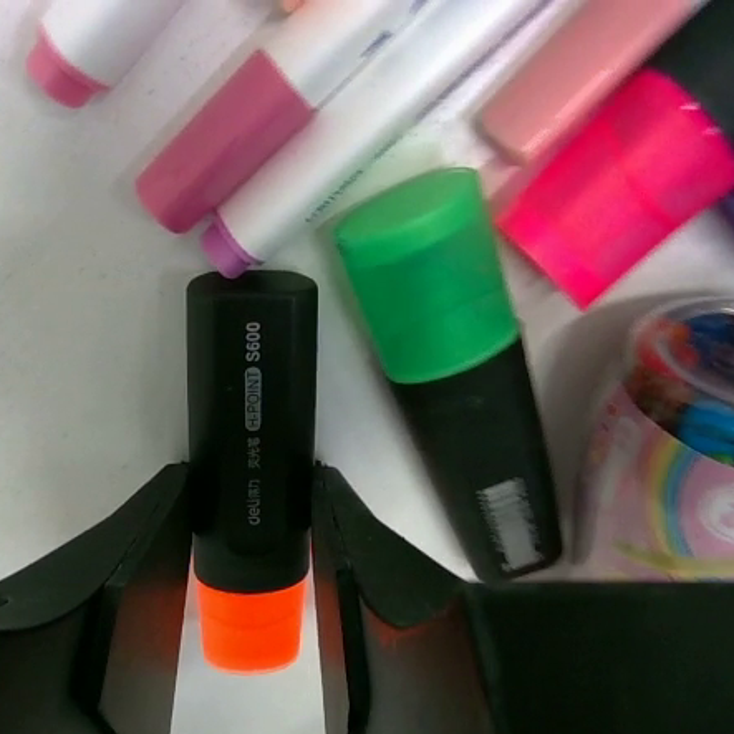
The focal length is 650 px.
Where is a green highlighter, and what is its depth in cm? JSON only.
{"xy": [420, 252], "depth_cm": 10.9}
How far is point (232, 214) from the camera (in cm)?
11.0
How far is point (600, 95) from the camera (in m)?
0.101
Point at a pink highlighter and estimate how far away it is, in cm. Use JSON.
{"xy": [315, 48], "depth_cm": 9.7}
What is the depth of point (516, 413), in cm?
13.0
